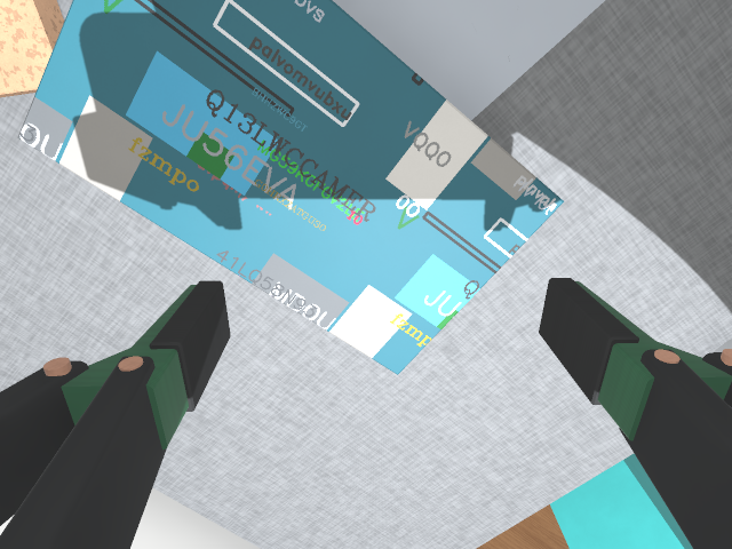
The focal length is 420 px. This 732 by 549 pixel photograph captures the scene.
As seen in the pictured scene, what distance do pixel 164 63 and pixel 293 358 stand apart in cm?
20.8

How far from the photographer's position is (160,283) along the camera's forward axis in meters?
0.286

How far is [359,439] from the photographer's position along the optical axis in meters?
0.345

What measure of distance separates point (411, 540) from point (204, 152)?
1.273 ft

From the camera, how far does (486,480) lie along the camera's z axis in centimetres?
36.6

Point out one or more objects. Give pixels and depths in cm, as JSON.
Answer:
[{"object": "box", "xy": [289, 158], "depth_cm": 17.8}]

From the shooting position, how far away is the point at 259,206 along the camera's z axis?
187 millimetres

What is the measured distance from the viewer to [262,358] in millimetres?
312

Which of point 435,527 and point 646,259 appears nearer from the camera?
point 646,259

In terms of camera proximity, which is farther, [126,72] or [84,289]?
[84,289]

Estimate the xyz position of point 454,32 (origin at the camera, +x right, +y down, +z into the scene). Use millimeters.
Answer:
(47, -129, 226)

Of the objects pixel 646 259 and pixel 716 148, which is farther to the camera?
pixel 646 259

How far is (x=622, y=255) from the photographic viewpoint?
0.919 ft

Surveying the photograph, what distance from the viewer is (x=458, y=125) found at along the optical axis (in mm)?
173

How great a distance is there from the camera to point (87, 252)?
276mm

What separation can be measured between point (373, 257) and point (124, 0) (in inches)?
5.38

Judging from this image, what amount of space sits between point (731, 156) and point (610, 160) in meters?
0.072

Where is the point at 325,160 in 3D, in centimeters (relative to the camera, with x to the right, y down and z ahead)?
(-1.7, -4.8, 17.9)
